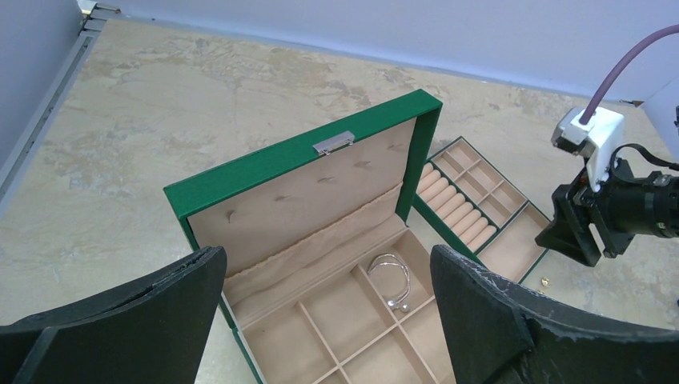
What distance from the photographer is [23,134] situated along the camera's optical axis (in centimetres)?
45.9

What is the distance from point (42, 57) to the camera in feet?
1.639

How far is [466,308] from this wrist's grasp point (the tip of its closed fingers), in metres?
0.063

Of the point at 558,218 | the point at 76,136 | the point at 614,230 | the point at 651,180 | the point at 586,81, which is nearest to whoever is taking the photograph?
the point at 651,180

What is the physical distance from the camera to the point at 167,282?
0.099m

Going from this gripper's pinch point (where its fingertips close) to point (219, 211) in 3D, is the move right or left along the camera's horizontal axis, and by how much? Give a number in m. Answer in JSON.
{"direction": "left", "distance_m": 0.080}

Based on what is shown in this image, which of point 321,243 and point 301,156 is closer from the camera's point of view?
point 301,156

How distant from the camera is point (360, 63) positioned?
2.110 feet

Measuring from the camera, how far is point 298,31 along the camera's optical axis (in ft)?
2.110

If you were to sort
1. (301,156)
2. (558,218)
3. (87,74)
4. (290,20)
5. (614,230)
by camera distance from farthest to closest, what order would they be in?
(290,20) → (87,74) → (558,218) → (614,230) → (301,156)

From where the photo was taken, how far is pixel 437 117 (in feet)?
1.007

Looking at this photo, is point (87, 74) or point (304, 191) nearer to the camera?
point (304, 191)

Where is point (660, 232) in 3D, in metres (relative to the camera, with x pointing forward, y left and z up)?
(0.321, -0.299, -0.035)

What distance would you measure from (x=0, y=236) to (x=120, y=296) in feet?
1.400

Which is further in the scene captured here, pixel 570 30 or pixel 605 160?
pixel 570 30

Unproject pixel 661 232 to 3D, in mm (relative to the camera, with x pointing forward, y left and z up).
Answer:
(320, -298, -35)

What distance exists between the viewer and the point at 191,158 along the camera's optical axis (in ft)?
1.538

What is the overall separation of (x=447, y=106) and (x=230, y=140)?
0.391 metres

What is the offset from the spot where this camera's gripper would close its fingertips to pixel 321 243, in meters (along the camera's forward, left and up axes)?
(0.201, 0.016, -0.024)

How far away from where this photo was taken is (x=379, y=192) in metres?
0.366

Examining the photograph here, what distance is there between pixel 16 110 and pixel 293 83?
1.252 feet

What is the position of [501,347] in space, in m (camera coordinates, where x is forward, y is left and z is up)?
(0.083, -0.038, -0.037)

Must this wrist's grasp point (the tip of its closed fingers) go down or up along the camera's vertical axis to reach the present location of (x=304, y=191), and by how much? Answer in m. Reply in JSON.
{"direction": "up", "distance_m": 0.028}

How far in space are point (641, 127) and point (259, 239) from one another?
0.869 meters

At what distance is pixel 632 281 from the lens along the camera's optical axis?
526 millimetres

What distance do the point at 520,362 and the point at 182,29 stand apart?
27.11 inches

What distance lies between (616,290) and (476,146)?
0.993 feet
